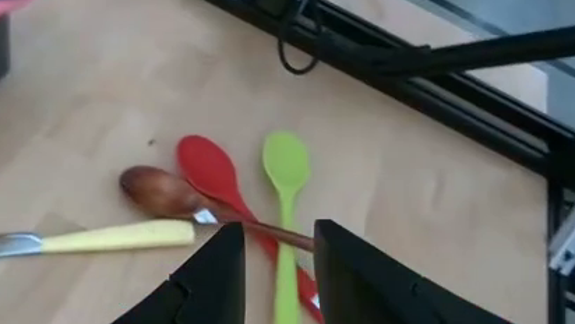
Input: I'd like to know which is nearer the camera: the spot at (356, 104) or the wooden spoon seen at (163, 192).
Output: The wooden spoon seen at (163, 192).
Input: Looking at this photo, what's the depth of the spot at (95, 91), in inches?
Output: ~15.0 in.
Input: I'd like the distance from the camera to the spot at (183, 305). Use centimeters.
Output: ~6.5 cm.
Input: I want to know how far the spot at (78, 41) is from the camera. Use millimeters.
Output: ~400 mm.
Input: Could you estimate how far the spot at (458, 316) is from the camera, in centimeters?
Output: ~6.5 cm.
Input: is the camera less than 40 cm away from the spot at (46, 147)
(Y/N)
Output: Y.
